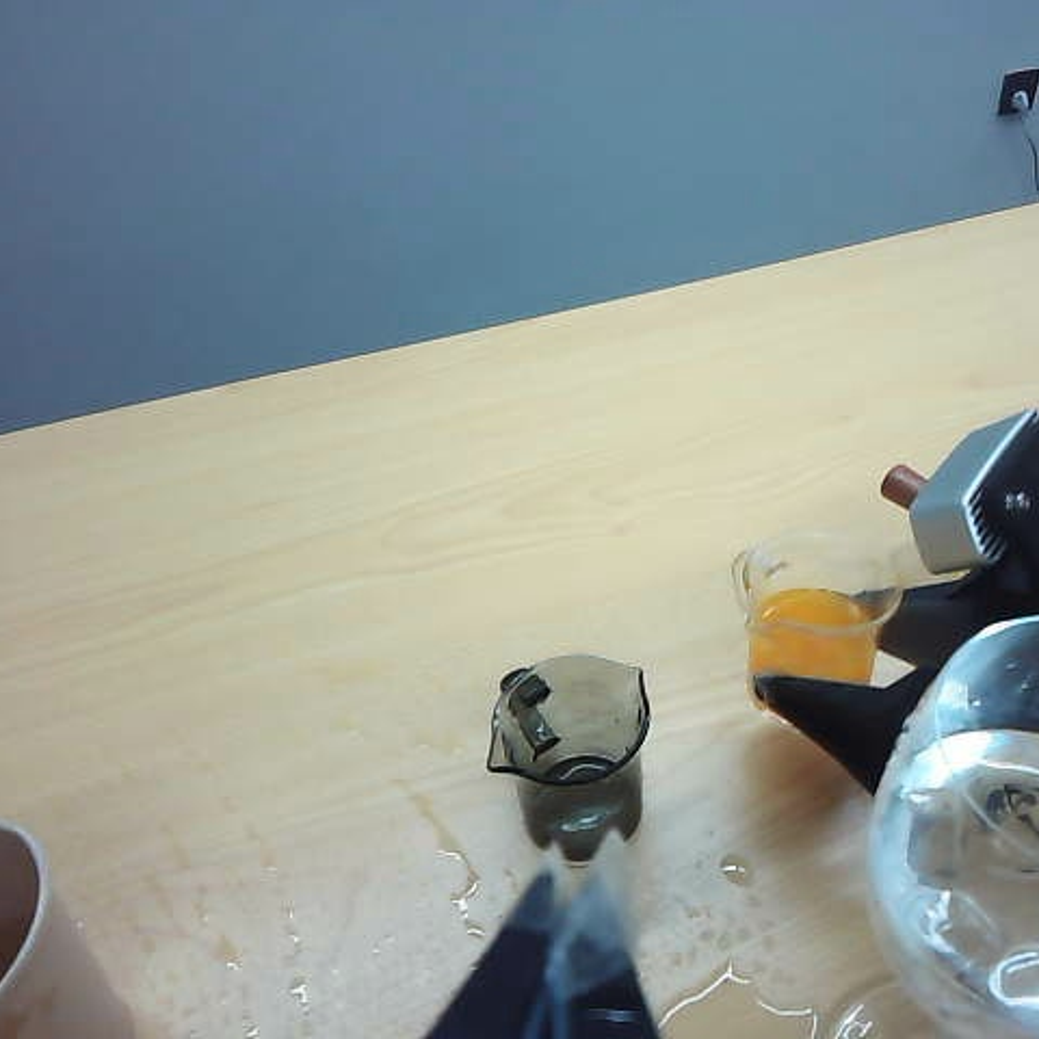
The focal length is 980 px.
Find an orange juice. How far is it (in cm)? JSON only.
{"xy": [817, 633], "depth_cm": 36.5}
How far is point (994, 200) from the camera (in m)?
2.296
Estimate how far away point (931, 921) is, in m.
0.207
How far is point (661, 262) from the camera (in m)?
1.990
